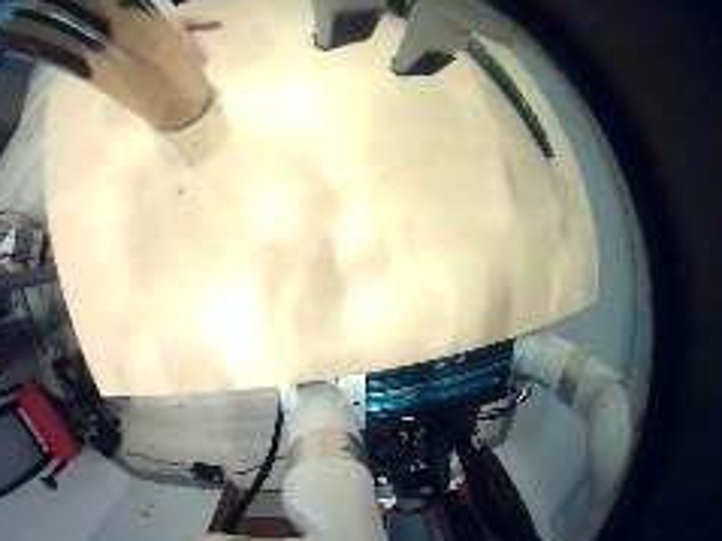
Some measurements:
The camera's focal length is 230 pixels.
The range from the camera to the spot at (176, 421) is 783 mm.
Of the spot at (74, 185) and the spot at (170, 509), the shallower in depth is the spot at (74, 185).
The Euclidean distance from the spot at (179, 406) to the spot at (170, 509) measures 816 mm.
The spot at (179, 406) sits 792 mm from the camera.
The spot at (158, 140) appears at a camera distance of 217 mm.
